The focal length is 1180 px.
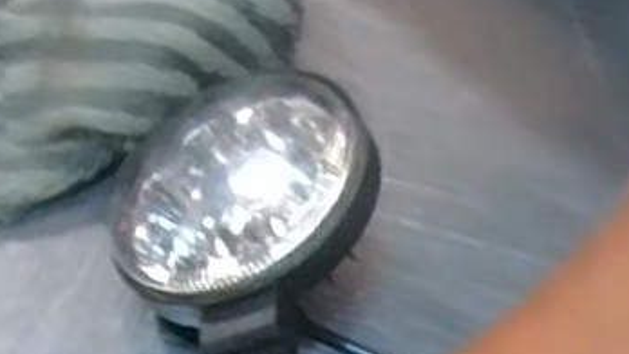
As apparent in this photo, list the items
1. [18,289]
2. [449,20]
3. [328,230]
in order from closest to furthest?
[328,230], [18,289], [449,20]

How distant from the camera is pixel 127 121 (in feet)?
1.164

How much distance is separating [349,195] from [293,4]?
93 millimetres

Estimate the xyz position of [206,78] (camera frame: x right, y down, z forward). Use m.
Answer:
(-0.033, -0.030, 0.357)

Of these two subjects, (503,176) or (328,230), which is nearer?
(328,230)

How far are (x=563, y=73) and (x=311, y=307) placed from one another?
136mm

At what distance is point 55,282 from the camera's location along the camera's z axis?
0.352 m

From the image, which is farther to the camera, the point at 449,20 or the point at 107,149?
the point at 449,20

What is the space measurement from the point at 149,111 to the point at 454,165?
0.103 meters

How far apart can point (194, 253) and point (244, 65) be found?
0.070 meters

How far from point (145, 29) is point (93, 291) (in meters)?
0.081

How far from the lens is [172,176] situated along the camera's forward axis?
34.6 centimetres

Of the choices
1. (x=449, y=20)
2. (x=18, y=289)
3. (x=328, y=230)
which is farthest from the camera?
(x=449, y=20)

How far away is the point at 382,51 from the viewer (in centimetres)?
41.4

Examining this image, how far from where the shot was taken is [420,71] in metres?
0.412

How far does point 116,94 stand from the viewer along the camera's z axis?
1.158ft

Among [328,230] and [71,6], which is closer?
[328,230]

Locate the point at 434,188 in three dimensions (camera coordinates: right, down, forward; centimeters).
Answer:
(3.8, 0.4, 38.2)

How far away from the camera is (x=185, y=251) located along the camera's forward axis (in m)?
0.322

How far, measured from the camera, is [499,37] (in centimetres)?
42.6

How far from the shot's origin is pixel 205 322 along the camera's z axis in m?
0.306

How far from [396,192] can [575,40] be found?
9.8 centimetres

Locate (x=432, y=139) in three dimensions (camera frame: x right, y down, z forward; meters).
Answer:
(0.039, -0.012, 0.395)
